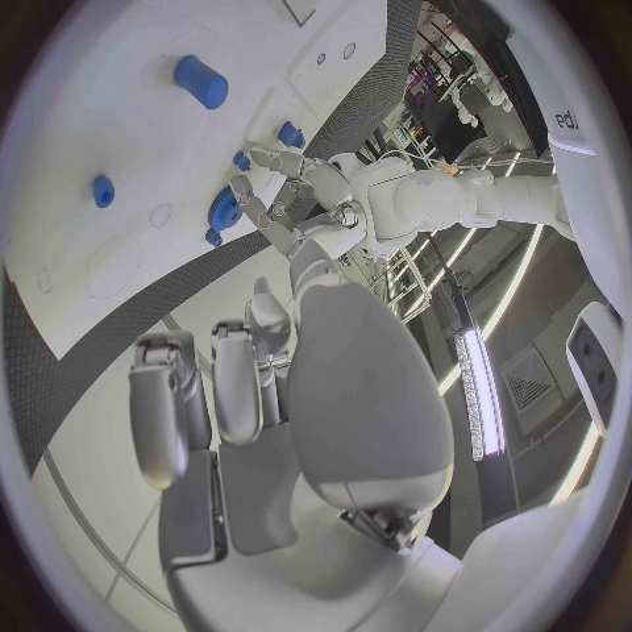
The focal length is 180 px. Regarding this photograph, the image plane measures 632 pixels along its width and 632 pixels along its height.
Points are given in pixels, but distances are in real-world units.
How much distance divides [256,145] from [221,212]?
8.3 cm

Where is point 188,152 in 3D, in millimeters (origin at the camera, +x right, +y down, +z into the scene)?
(-107, -116, 110)

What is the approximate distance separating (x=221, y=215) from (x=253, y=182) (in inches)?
2.72

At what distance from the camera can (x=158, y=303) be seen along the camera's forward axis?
22.5 centimetres

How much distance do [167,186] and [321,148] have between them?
0.338m

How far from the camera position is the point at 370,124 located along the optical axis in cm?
41.0

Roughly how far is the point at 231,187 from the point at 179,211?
2.76 inches

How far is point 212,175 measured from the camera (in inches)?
6.22

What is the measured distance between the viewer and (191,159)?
0.119 meters

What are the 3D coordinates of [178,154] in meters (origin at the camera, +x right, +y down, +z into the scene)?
(-0.112, -0.110, 0.102)

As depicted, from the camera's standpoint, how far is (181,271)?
233 millimetres

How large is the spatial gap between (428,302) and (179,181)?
142.9cm

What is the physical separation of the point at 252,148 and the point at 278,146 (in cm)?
4.6

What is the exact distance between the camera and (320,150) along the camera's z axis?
33.8cm

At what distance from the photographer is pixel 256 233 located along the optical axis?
41.3 cm

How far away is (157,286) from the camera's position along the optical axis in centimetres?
19.7

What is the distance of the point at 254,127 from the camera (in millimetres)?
145

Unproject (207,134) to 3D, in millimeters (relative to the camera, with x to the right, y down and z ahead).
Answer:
(-93, -131, 112)
